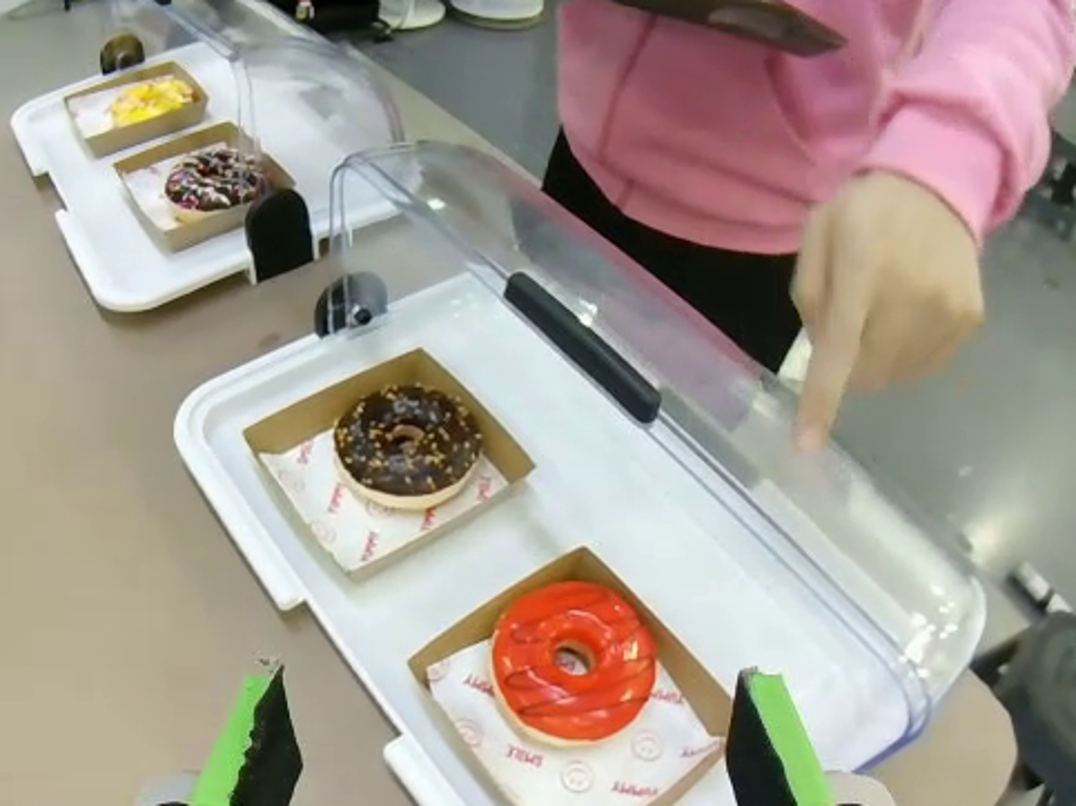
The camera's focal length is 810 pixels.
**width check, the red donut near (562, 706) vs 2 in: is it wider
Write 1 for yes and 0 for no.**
1

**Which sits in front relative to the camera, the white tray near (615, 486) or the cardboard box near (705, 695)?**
The cardboard box is nearer.

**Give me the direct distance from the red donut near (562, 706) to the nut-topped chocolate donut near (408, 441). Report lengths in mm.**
Somewhere around 198 mm.

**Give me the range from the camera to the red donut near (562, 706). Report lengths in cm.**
40 cm or so.

